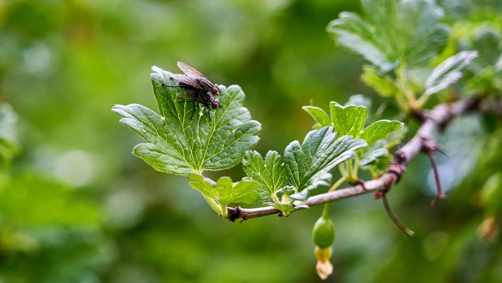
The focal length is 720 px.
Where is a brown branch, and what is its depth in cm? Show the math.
Pixel: (393, 170)
Endpoints: (231, 218), (478, 104)
Span in pixels = sqrt((478 - 231)**2 + (218 - 104)**2) = 272 px
True span ~ 4.4 cm
Distance from the camera = focal length * true span / span in pixels = 720 * 4.4 / 272 = 11.6 cm
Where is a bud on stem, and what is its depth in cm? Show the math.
Pixel: (323, 243)
Endpoints: (323, 279), (325, 203)
Span in pixels = sqrt((325 - 323)**2 + (279 - 203)**2) = 76 px
True span ~ 1.2 cm
Distance from the camera = focal length * true span / span in pixels = 720 * 1.2 / 76 = 11.4 cm
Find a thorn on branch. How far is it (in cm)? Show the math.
Pixel: (430, 153)
Endpoints: (429, 139), (436, 202)
Span in pixels = sqrt((436 - 429)**2 + (202 - 139)**2) = 63 px
True span ~ 1.1 cm
Distance from the camera = focal length * true span / span in pixels = 720 * 1.1 / 63 = 12.6 cm
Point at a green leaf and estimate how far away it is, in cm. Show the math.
Pixel: (188, 133)
Endpoints: (121, 121), (258, 138)
Span in pixels = sqrt((258 - 121)**2 + (138 - 121)**2) = 138 px
True span ~ 2.1 cm
Distance from the camera = focal length * true span / span in pixels = 720 * 2.1 / 138 = 11.0 cm
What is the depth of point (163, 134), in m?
0.109
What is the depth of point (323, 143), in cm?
10.7
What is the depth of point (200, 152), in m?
0.110
